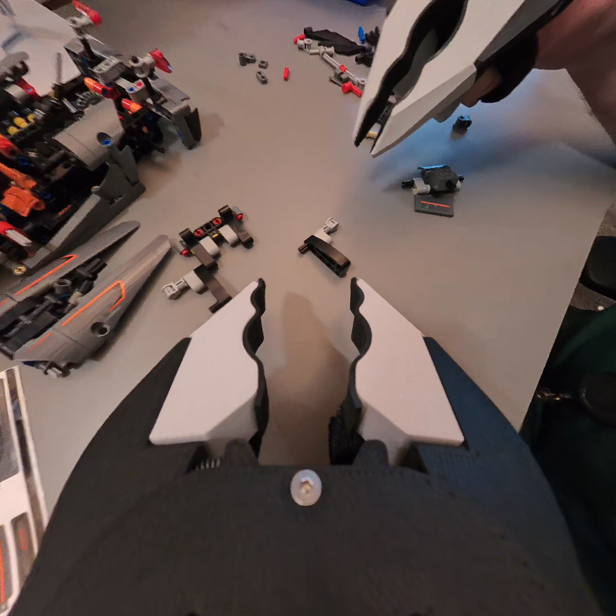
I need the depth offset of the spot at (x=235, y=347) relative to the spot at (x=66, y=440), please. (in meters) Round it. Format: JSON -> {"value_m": -0.06}
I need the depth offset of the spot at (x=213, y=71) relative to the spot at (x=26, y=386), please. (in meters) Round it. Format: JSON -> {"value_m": 0.11}
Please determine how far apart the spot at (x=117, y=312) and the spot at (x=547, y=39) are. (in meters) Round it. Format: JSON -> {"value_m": 0.32}
